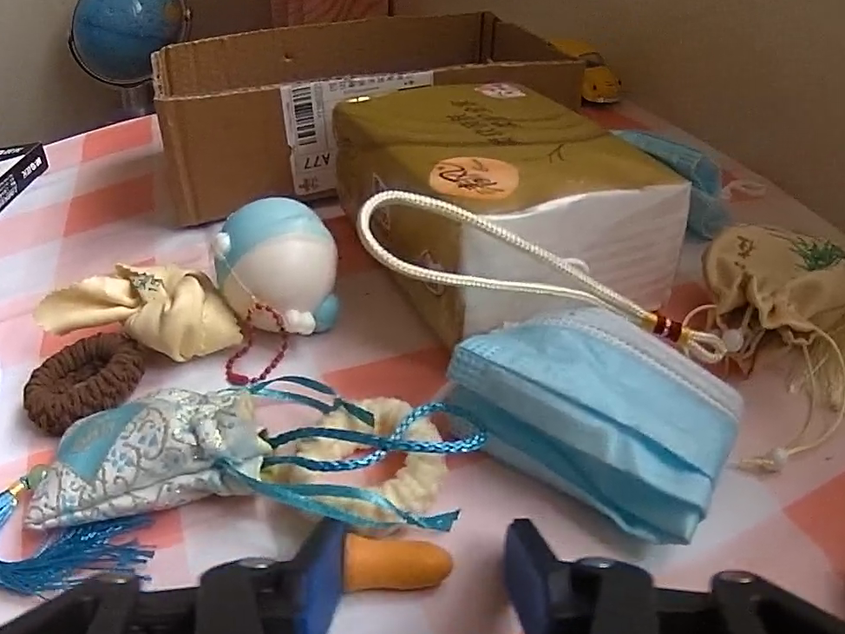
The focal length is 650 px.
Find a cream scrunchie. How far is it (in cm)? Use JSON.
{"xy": [414, 488], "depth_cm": 17.4}
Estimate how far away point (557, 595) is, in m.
0.10
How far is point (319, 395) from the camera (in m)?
0.22
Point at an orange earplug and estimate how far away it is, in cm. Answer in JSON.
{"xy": [375, 563], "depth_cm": 15.5}
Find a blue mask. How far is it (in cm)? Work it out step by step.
Location: (582, 402)
Endpoints: (471, 337), (717, 477)
Size in the image = √((717 - 471)² + (477 - 337)²) = 283 px
True size ≈ 8.0 cm
Distance from the camera = focal length × true size / size in the image = 650 × 8.0 / 283 = 18.4 cm
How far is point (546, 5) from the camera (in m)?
0.53
